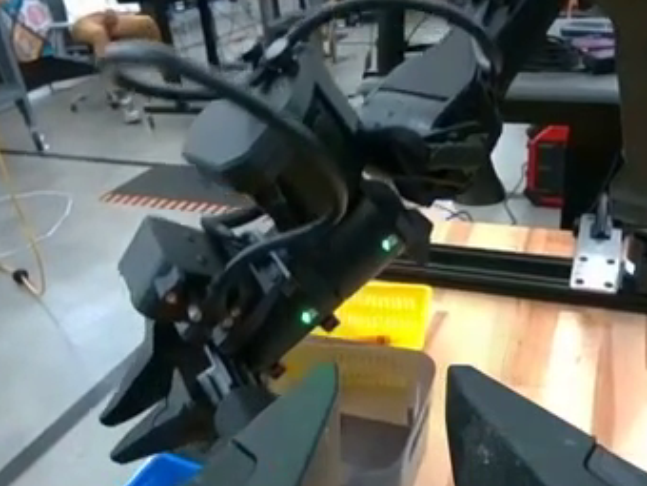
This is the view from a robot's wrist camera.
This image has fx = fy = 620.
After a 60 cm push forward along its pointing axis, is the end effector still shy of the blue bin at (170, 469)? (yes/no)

no

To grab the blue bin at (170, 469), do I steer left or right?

left

